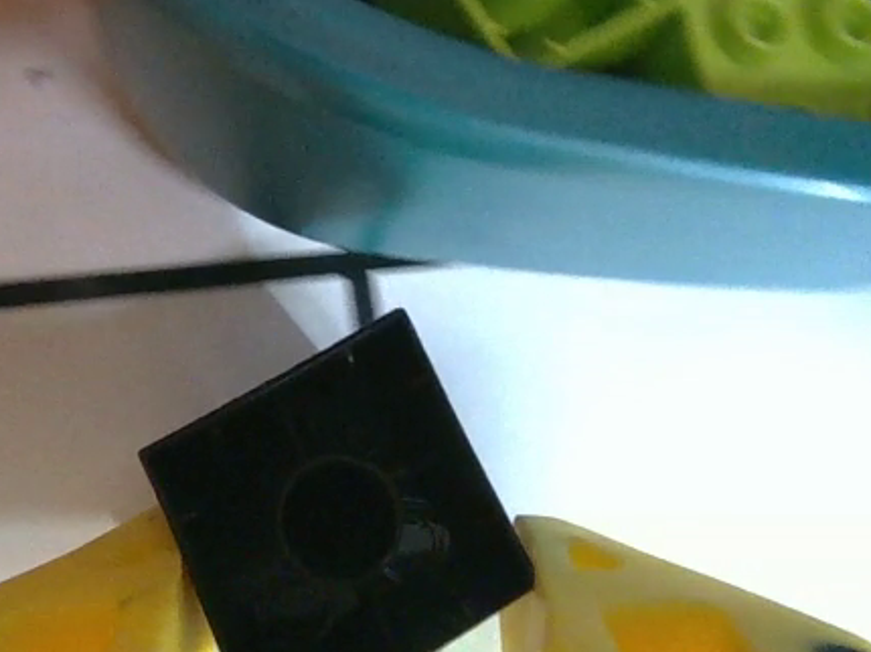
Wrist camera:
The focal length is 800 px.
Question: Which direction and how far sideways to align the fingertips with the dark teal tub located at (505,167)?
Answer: 0.4 inches right

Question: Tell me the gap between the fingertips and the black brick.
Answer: 0.6 inches

